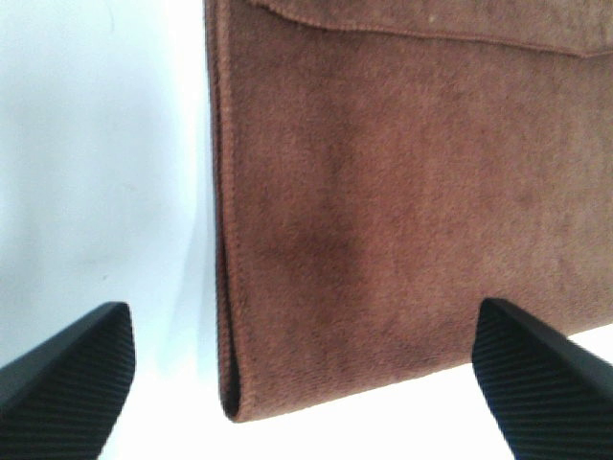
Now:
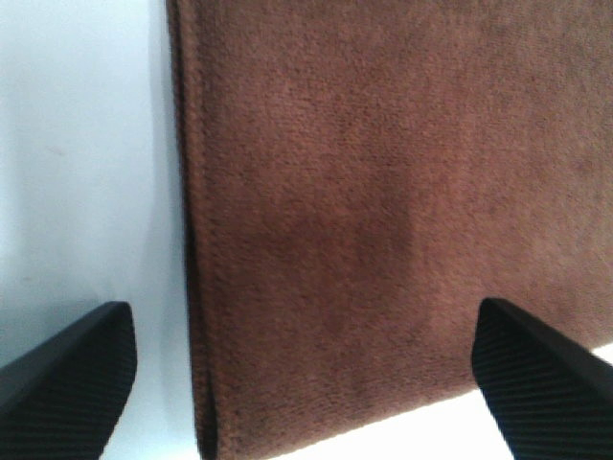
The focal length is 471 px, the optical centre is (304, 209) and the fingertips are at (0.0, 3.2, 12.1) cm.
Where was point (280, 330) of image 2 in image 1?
[284, 320]
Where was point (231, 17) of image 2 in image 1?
[255, 92]
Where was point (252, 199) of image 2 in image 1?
[266, 222]
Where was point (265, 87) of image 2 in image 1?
[278, 140]
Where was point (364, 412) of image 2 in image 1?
[347, 385]
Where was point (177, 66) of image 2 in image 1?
[216, 126]
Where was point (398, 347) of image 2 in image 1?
[374, 336]
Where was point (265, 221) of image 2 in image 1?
[276, 238]
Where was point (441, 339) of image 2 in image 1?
[407, 332]
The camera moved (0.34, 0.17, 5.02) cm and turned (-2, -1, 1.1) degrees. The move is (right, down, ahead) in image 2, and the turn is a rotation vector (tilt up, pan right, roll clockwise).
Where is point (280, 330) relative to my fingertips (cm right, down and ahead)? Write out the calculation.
In image 1: (284, 320)
Lens distortion: small
Without the rotation = (284, 320) rotated by (2, 1, -1.1) degrees = (294, 303)
Parallax in y = 303 - 330 = -27 px
Pixels from centre = 303 - 209 = 94 px
Depth = (focal length * move down - pixels from centre * move ahead) / parallax = (471 * 0.17 - 94 * 5.02) / (-27) = (80.07 - 471.88) / (-27) = -391.81 / (-27) = 14.5 cm
Right of the camera = (x - centre x) * depth / focal length = (280 - 304) * 14.5 / 471 = -0.7 cm
Down from the camera = (y - centre y) * depth / focal length = (330 - 209) * 14.5 / 471 = 3.7 cm
Offset = (right, down, depth) - fingertips = (-0.7, 3.7, 14.5) - (0.0, 3.2, 12.1) = (-0.7, 0.5, 2.4) cm
Is that point where the fingertips would close? no
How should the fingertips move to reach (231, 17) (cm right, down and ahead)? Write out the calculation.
In image 1: (255, 92)
Lens distortion: small
Without the rotation = (255, 92) rotated by (2, 1, -1.1) degrees = (260, 75)
Parallax in y = 75 - 17 = 58 px
Pixels from centre = 75 - 209 = -134 px
Depth = (focal length * move down - pixels from centre * move ahead) / parallax = (471 * 0.17 - (-134) * 5.02) / 58 = (80.07 - (-672.68)) / 58 = 752.75 / 58 = 13.0 cm
Right of the camera = (x - centre x) * depth / focal length = (231 - 304) * 13.0 / 471 = -2.0 cm
Down from the camera = (y - centre y) * depth / focal length = (17 - 209) * 13.0 / 471 = -5.3 cm
Offset = (right, down, depth) - fingertips = (-2.0, -5.3, 13.0) - (0.0, 3.2, 12.1) = (-2.0, -8.5, 0.9) cm
Is that point where the fingertips would close? no
